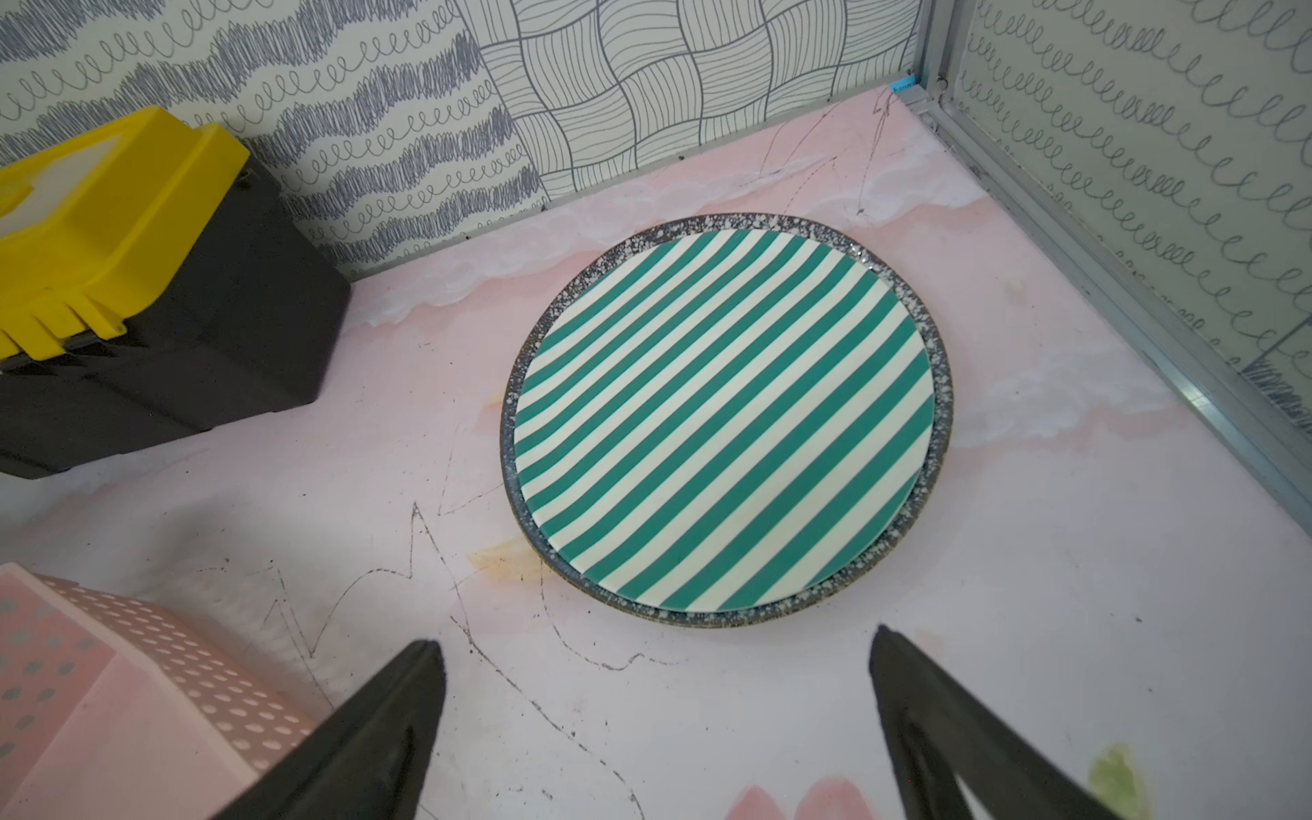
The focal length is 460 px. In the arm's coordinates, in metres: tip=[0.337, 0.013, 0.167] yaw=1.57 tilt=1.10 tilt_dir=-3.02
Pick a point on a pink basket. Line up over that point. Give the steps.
Pink basket: at (143, 727)
Going straight down, the gripper lands at: (732, 713)
Error right in the image ≈ -0.366 m
Error up in the image ≈ -0.004 m
Image right, in the arm's axes = (cos(yaw), sin(yaw)) = (cos(1.57), sin(1.57)) = (0.001, 1.000)
Image up, in the arm's axes = (-sin(yaw), cos(yaw)) = (-1.000, 0.001)
Move = error right · image right + error up · image up = -0.366 · (0.001, 1.000) + (-0.004) · (-1.000, 0.001) = (0.004, -0.366) m
New position = tip + move = (0.337, 0.013) + (0.004, -0.366) = (0.341, -0.353) m
Distance to move = √(0.004² + (-0.366)²) = 0.366 m
Lined up to begin with (within 0.02 m)? 0.366 ≥ 0.02, so no
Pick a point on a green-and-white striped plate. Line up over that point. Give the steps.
Green-and-white striped plate: at (717, 436)
Going straight down, the gripper lands at: (732, 713)
Error right in the image ≈ 0.007 m, ignoring height (the point only appears left of the landing spot because of the viewpoint)
Error up in the image ≈ 0.128 m
Image right, in the arm's axes = (cos(yaw), sin(yaw)) = (cos(1.57), sin(1.57)) = (0.001, 1.000)
Image up, in the arm's axes = (-sin(yaw), cos(yaw)) = (-1.000, 0.001)
Move = error right · image right + error up · image up = 0.007 · (0.001, 1.000) + 0.128 · (-1.000, 0.001) = (-0.128, 0.007) m
New position = tip + move = (0.337, 0.013) + (-0.128, 0.007) = (0.209, 0.020) m
Distance to move = √((-0.128)² + 0.007²) = 0.128 m
Lined up to begin with (within 0.02 m)? 0.128 ≥ 0.02, so no
